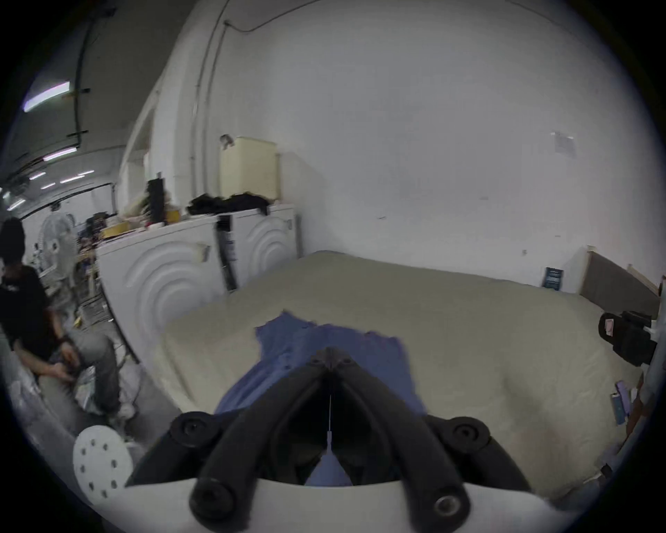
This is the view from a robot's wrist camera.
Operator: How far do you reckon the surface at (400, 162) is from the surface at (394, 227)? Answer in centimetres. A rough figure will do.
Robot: 41 centimetres
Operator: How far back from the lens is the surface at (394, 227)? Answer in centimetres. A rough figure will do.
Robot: 120 centimetres
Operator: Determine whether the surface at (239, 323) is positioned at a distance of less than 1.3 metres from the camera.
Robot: Yes
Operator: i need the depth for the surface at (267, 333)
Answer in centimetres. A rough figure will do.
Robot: 55 centimetres
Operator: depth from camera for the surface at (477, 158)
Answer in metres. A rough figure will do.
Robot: 0.83 metres
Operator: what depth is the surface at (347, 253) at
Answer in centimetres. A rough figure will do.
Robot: 141 centimetres
